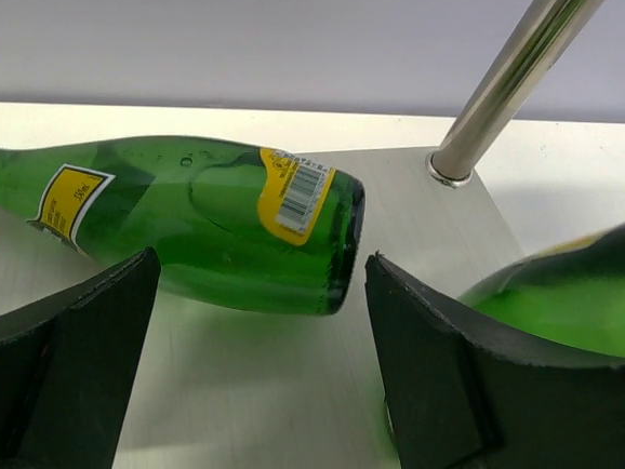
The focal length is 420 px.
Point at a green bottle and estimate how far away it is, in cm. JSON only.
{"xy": [194, 222], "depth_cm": 14.4}
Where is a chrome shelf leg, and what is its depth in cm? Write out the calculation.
Location: (522, 70)
Endpoints: (505, 45), (544, 75)
Size in the image = sqrt((544 - 505)**2 + (75 - 45)**2) = 49 px
Physical size ~ 2.3 cm
Depth = focal length * physical size / size in the image = 420 * 2.3 / 49 = 19.7 cm
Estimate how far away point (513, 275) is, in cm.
11.5
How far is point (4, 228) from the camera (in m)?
0.197
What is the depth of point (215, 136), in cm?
33.5
